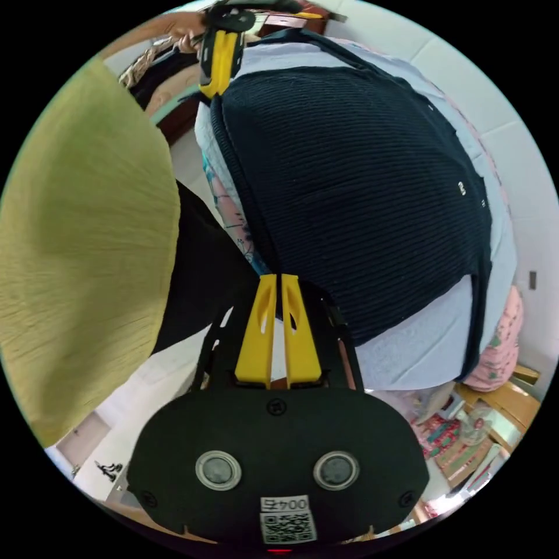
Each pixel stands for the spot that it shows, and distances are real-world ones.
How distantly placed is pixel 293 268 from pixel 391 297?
0.531ft

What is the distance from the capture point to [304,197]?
0.198m

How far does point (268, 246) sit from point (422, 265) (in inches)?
9.99

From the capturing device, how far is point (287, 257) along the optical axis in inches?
7.97

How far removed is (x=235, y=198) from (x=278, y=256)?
0.313 ft

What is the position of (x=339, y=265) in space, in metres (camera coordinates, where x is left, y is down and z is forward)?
(-0.079, -0.025, 0.210)

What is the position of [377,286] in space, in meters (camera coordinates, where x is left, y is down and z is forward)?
(-0.142, 0.004, 0.214)

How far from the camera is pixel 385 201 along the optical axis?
0.648ft

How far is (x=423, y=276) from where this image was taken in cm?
21.0

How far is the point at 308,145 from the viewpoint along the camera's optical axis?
189 mm

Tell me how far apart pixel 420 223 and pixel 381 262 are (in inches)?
4.51

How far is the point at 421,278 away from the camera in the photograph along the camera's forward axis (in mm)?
211

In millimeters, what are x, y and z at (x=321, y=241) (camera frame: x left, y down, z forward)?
(-54, -56, 206)

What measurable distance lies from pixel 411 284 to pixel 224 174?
0.327 metres

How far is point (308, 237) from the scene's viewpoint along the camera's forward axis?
0.205 meters

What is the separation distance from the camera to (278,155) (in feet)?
0.631

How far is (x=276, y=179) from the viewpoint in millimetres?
196

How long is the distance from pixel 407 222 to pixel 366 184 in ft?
0.296
